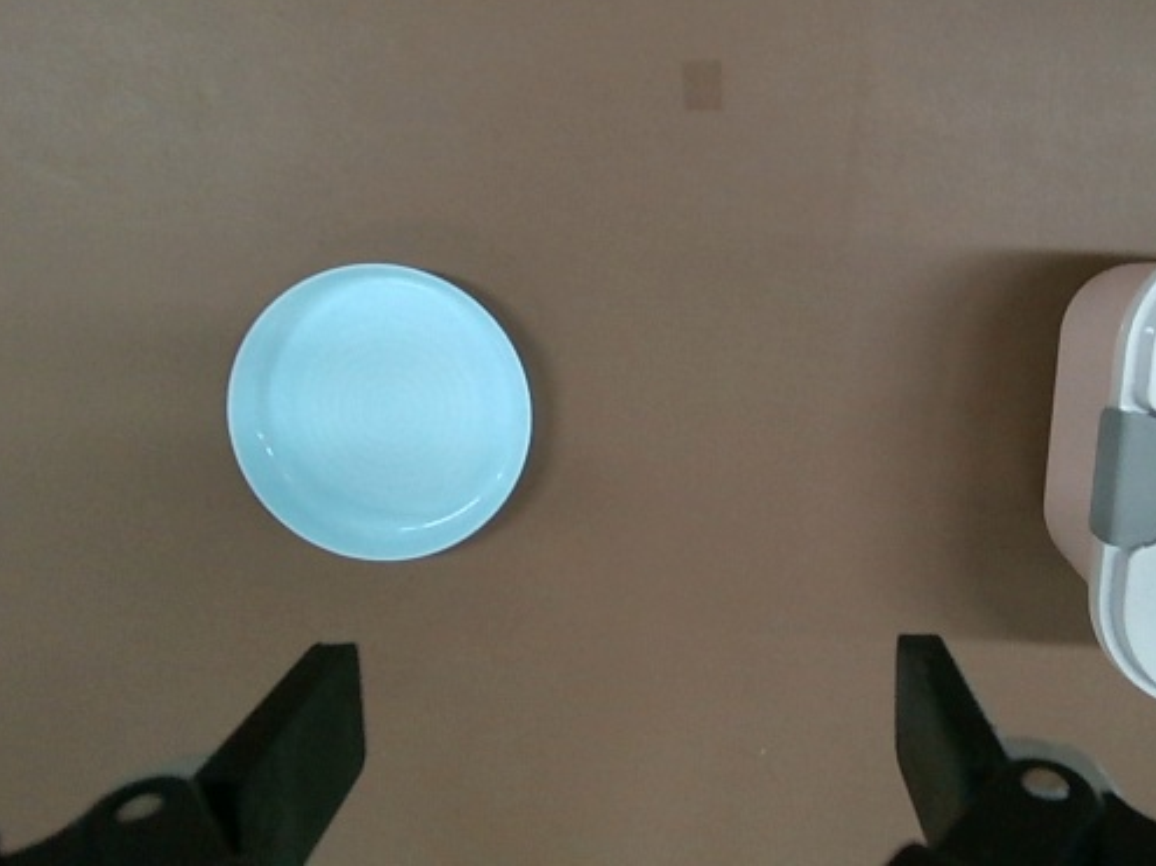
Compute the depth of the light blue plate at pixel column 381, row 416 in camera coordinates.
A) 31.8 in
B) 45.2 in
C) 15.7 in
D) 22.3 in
D)
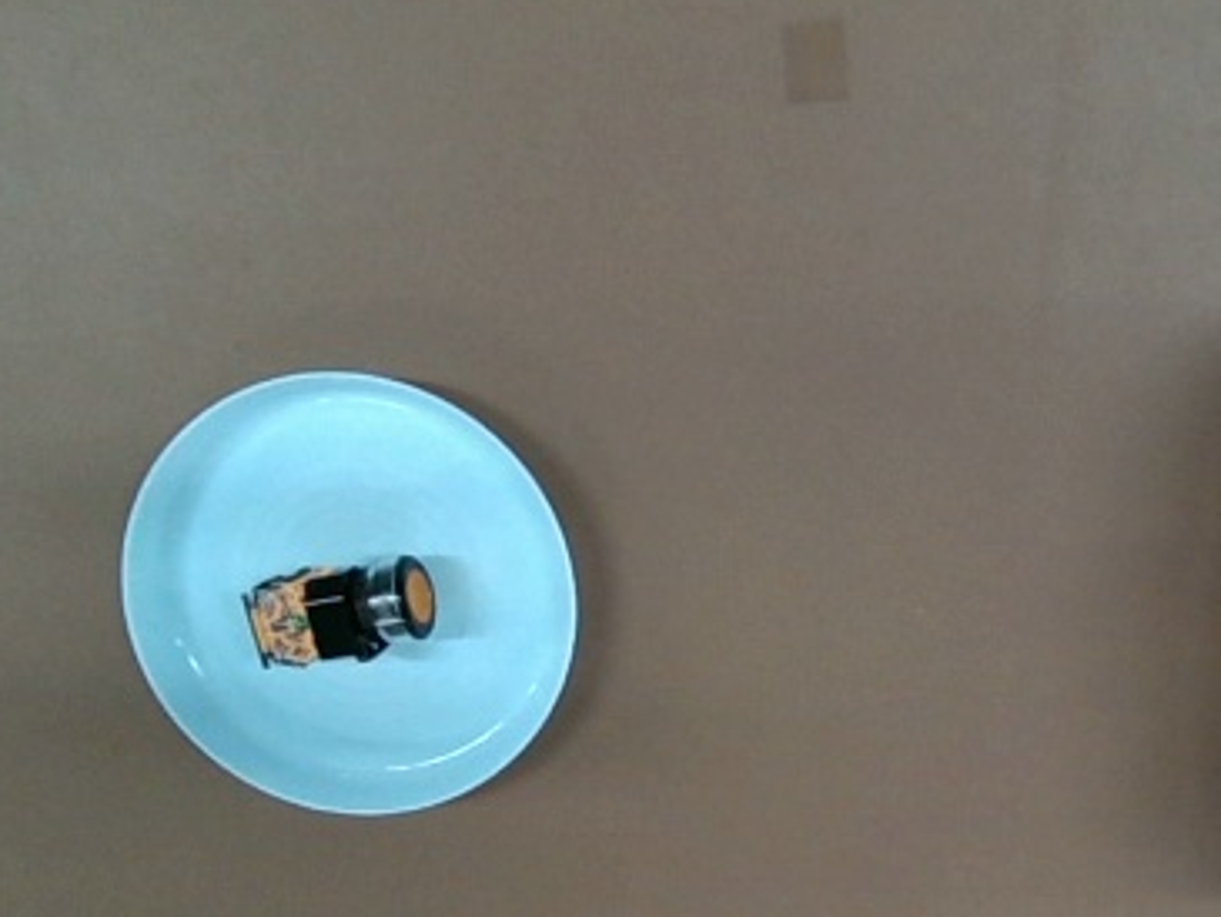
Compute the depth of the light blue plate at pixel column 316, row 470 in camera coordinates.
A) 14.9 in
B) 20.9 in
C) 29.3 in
B)
